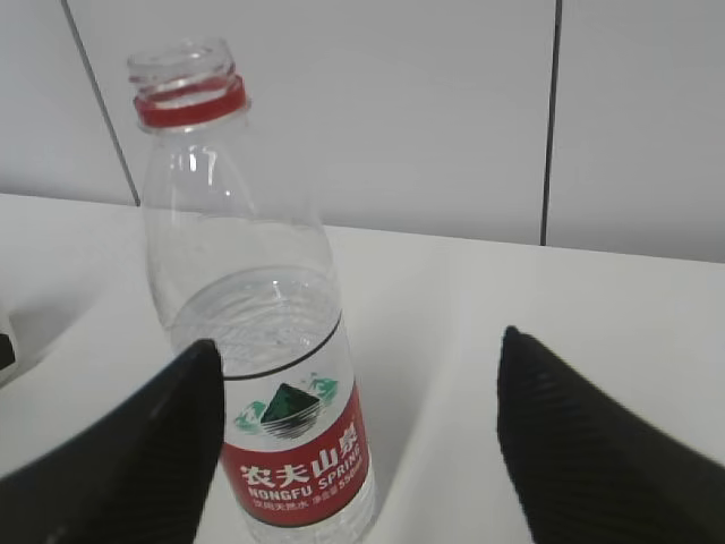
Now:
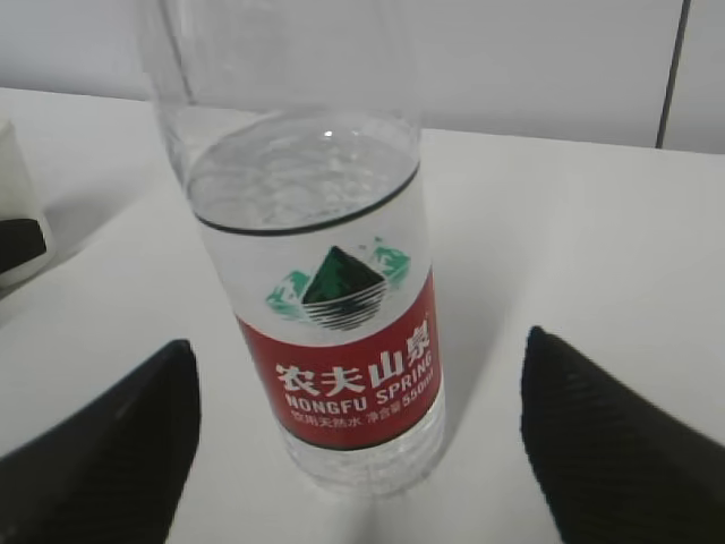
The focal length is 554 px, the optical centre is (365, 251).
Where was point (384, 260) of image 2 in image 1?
[318, 386]
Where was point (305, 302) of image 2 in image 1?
[262, 421]
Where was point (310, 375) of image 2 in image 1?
[268, 472]
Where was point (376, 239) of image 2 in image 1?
[312, 374]
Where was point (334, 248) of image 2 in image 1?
[283, 384]
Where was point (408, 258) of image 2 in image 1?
[336, 382]
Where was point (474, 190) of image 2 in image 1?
[396, 283]
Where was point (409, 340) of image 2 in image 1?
[341, 439]
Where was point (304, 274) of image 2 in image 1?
[261, 403]
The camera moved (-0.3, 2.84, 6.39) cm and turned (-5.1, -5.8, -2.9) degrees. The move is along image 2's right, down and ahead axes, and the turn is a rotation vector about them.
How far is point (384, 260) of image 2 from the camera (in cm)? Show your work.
Match in image 1: (318, 386)
Lens distortion: small
With the camera's turn undone = (318, 386) rotated by (5.1, 5.8, 2.9) degrees = (369, 333)
Disparity in y = 333 - 260 = 73 px
Pixels from centre = 333 - 251 = 82 px
Depth = (focal length * move down - pixels from centre * move ahead) / disparity = (554 * 2.84 - 82 * 6.39) / 73 = (1573.36 - 523.98) / 73 = 1049.38 / 73 = 14.4 cm
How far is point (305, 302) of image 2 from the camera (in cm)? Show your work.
Match in image 1: (262, 421)
Lens distortion: small
With the camera's turn undone = (262, 421) rotated by (5.1, 5.8, 2.9) degrees = (314, 363)
Disparity in y = 363 - 302 = 61 px
Pixels from centre = 363 - 251 = 112 px
Depth = (focal length * move down - pixels from centre * move ahead) / disparity = (554 * 2.84 - 112 * 6.39) / 61 = (1573.36 - 715.68) / 61 = 857.68 / 61 = 14.1 cm
